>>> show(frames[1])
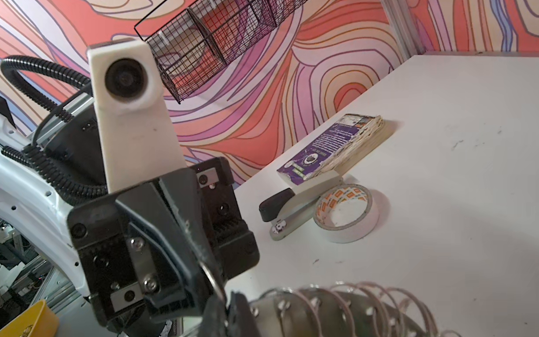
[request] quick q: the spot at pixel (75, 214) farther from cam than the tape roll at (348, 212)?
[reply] no
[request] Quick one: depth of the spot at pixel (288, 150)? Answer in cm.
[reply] 79.9 cm
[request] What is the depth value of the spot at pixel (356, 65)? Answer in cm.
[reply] 78.1 cm
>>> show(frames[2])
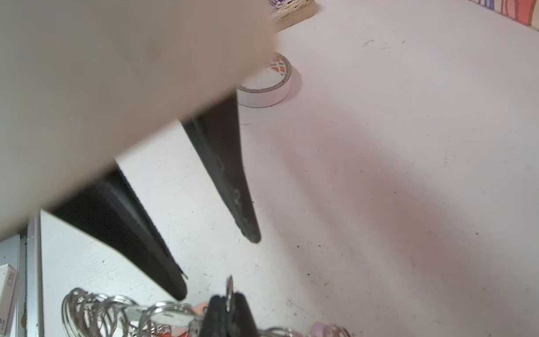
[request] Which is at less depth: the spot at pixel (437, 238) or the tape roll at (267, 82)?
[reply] the spot at pixel (437, 238)
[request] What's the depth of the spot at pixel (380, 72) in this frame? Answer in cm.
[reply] 43.2 cm
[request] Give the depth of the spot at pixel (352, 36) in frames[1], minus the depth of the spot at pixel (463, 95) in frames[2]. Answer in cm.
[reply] 34.7 cm
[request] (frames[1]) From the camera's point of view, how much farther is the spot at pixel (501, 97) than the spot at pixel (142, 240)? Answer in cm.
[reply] 37.1 cm
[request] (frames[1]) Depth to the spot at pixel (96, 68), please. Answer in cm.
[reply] 13.2 cm
